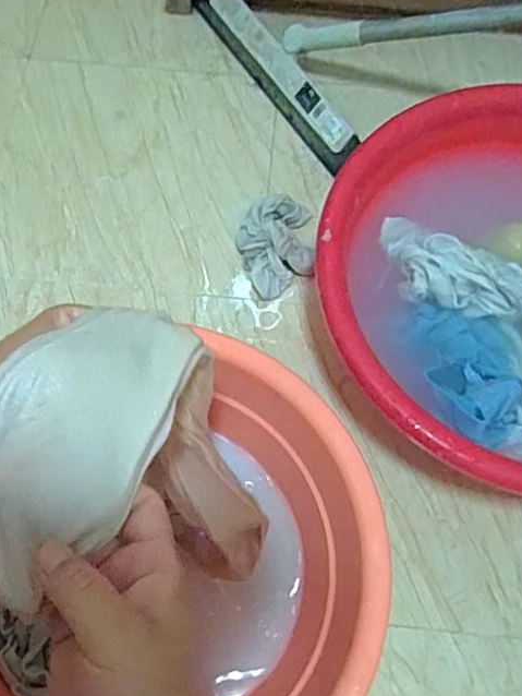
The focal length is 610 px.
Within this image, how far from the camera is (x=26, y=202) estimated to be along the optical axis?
656 millimetres

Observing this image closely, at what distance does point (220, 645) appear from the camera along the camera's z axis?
48.6cm

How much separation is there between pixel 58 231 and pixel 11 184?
0.086 m

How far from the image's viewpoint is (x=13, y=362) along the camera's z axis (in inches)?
11.75

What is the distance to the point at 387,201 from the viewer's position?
0.557m

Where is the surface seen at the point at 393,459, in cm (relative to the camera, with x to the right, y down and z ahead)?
(12.2, 10.4, 55.9)

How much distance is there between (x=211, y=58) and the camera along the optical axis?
29.49 inches

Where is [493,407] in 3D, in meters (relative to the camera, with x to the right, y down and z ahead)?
(0.182, 0.048, 0.484)

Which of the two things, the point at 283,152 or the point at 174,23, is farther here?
the point at 174,23

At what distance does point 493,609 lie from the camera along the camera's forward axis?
1.655 ft

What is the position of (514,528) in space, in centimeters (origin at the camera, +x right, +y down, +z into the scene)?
(22.3, 15.9, 53.2)

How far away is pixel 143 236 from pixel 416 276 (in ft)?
0.931

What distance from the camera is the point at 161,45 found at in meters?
0.752

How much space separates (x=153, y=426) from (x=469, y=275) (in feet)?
1.126

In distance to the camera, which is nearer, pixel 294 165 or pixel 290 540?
pixel 290 540

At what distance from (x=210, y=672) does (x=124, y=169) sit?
0.512 metres

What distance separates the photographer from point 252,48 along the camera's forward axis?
0.734 m

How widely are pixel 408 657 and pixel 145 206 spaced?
0.503 m

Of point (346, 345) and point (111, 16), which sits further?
point (111, 16)

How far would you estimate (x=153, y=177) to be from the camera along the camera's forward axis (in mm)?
676

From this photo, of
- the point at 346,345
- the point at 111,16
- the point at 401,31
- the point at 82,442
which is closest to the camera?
the point at 82,442

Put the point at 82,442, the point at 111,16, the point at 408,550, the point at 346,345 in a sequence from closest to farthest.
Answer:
the point at 82,442, the point at 346,345, the point at 408,550, the point at 111,16

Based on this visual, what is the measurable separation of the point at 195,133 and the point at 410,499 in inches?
18.03
